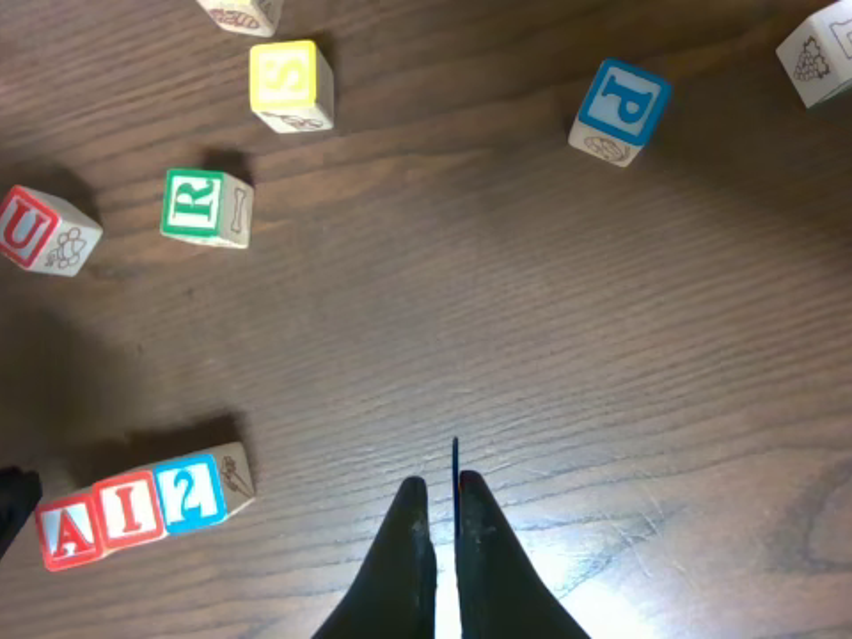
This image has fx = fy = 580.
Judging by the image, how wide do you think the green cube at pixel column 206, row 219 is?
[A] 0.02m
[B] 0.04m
[B] 0.04m

